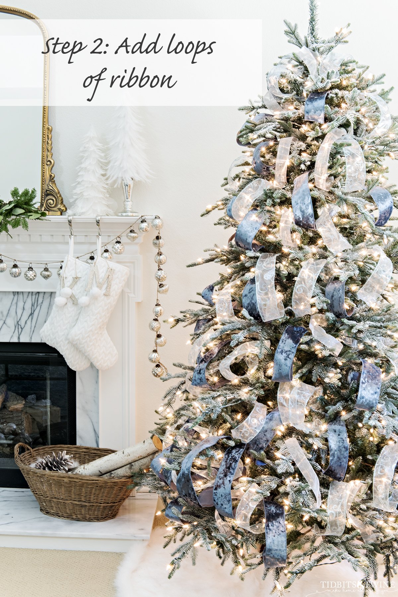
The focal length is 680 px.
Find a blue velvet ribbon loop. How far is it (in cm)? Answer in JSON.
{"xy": [227, 480], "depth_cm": 216.7}
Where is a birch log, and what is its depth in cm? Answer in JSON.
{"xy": [116, 459], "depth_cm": 290.5}
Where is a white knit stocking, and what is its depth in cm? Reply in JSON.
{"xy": [67, 311], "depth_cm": 308.4}
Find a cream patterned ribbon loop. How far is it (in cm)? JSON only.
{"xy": [267, 288], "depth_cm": 222.1}
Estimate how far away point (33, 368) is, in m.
3.365
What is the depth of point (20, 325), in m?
3.294
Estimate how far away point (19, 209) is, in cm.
303.5
